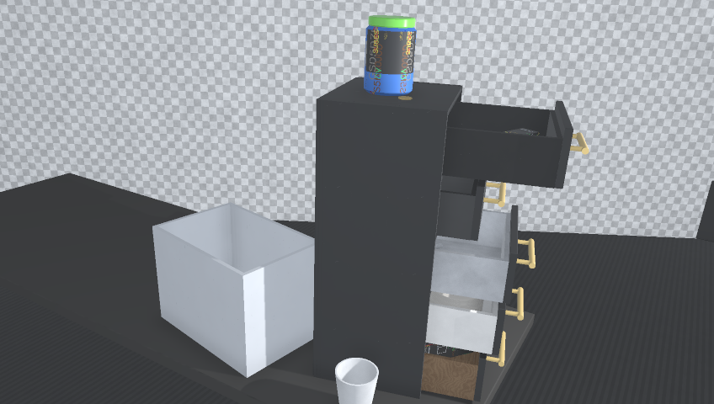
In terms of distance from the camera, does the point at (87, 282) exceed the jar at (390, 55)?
yes
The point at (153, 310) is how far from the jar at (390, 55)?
A straight line from the jar at (390, 55) to the point at (153, 310) would be 793 mm long.
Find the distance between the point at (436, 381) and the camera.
From where the picture was taken, the point at (436, 381) is about 1039 mm away.
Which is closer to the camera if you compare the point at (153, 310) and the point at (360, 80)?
Weighing the point at (153, 310) against the point at (360, 80) for camera distance, the nearer is the point at (360, 80).
